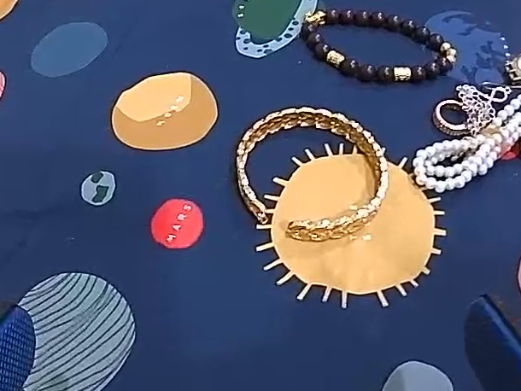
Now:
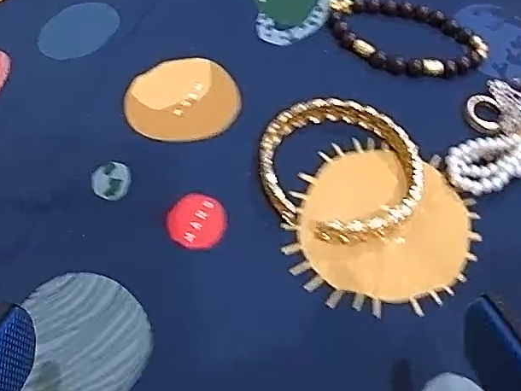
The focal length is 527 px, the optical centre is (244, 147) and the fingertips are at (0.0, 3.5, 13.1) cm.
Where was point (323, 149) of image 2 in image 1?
[296, 154]
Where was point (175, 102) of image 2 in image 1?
[158, 113]
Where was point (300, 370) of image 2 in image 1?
[272, 359]
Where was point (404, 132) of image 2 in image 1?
[371, 136]
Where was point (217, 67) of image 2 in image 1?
[197, 80]
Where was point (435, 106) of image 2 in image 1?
[402, 110]
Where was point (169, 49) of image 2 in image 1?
[152, 64]
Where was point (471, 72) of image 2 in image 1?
[440, 77]
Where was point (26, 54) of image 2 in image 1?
[19, 72]
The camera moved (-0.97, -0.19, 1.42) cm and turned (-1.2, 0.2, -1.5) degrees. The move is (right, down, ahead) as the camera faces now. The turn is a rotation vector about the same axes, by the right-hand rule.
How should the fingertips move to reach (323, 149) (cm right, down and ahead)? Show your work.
Same point in image 1: (296, 154)
Lens distortion: small
With the camera's turn undone = (296, 154) rotated by (1.2, -0.2, 1.5) degrees = (294, 144)
Shift in x = 294 − 323 = -29 px
Pixels from centre = 294 − 244 = 50 px
Depth = (focal length × move right − pixels from centre × move ahead) / shift = (527 × (-0.97) − 50 × 1.42) / (-29) = (-511.19 − 71) / (-29) = -582.19 / (-29) = 20.1 cm
Right of the camera = (x − centre x) × depth / focal length = (323 − 244) × 20.1 / 527 = 3.0 cm
Down from the camera = (y − centre y) × depth / focal length = (149 − 147) × 20.1 / 527 = 0.1 cm
From the fingertips = (right, down, depth) − fingertips = (3.0, 0.1, 20.1) − (0.0, 3.5, 13.1) = (3.0, -3.4, 7.0) cm
Between the fingers? no
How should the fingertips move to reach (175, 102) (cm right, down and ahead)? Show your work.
Same point in image 1: (158, 113)
Lens distortion: small
With the camera's turn undone = (158, 113) rotated by (1.2, -0.2, 1.5) degrees = (157, 100)
Shift in x = 157 − 175 = -18 px
Pixels from centre = 157 − 244 = -87 px
Depth = (focal length × move right − pixels from centre × move ahead) / shift = (527 × (-0.97) − (-87) × 1.42) / (-18) = (-511.19 − (-123.54)) / (-18) = -387.65 / (-18) = 21.5 cm
Right of the camera = (x − centre x) × depth / focal length = (175 − 244) × 21.5 / 527 = -2.8 cm
Down from the camera = (y − centre y) × depth / focal length = (102 − 147) × 21.5 / 527 = -1.8 cm
From the fingertips = (right, down, depth) − fingertips = (-2.8, -1.8, 21.5) − (0.0, 3.5, 13.1) = (-2.8, -5.3, 8.4) cm
Between the fingers? no
